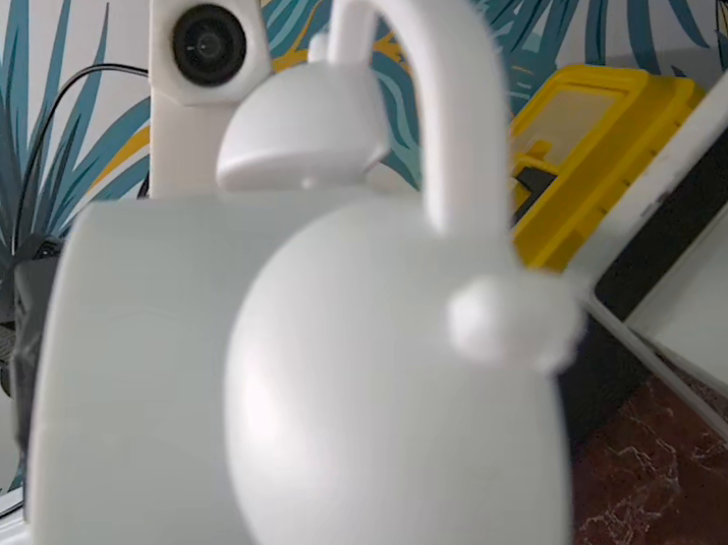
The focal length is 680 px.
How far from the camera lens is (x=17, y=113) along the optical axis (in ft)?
1.92

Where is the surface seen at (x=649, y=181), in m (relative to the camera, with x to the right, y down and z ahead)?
(0.069, -0.022, 0.183)

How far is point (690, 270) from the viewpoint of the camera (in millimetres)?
192

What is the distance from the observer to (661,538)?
551 mm

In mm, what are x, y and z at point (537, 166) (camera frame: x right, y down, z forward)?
(145, -88, 622)

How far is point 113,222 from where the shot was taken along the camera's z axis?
7.8 cm

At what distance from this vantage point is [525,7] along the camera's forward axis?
2.240 feet

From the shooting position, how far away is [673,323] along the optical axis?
186mm

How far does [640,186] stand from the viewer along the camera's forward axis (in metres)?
0.18

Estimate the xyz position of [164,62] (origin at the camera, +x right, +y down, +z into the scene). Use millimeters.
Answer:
(-60, -59, 194)

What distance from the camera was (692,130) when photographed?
18.1cm

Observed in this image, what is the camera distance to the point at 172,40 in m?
0.19
